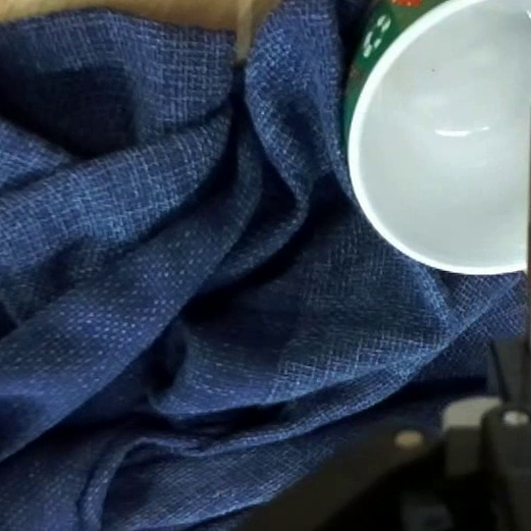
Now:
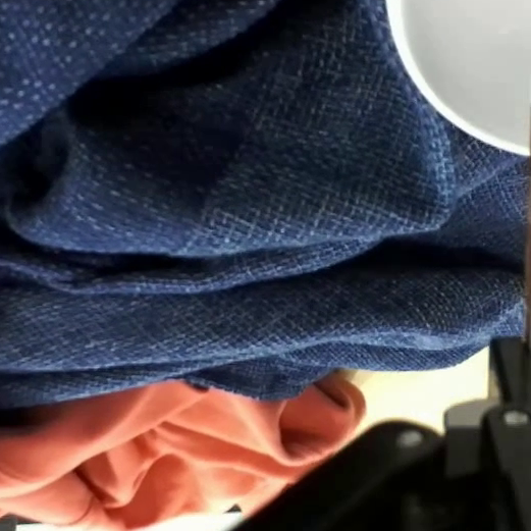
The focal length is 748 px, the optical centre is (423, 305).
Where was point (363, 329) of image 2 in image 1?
hidden
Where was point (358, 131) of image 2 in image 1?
[376, 290]
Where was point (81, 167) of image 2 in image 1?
[195, 352]
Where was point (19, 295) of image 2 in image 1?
[162, 466]
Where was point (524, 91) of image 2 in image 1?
[473, 234]
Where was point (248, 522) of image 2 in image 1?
on the gripper
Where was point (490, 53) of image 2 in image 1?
[443, 216]
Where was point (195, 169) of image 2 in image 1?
[269, 339]
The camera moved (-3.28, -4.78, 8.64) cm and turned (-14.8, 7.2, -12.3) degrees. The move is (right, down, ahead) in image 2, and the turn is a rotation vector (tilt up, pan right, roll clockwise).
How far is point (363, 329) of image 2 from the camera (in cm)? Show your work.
Match in image 1: hidden, so can't triangulate
Depth by eye ≈ 34.4 cm
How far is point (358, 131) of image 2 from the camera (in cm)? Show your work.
Match in image 1: (376, 290)
Lens distortion: small
With the camera's turn undone = (376, 290) rotated by (14.8, -7.2, 12.3) degrees = (303, 70)
Disparity in y = 70 - 131 = -61 px
Pixels from centre = 70 - 305 = -235 px
Depth = (focal length × move down - pixels from centre × move ahead) / disparity = (748 × (-4.78) - (-235) × 8.64) / (-61) = (-3575.44 - (-2030.4)) / (-61) = -1545.04 / (-61) = 25.3 cm
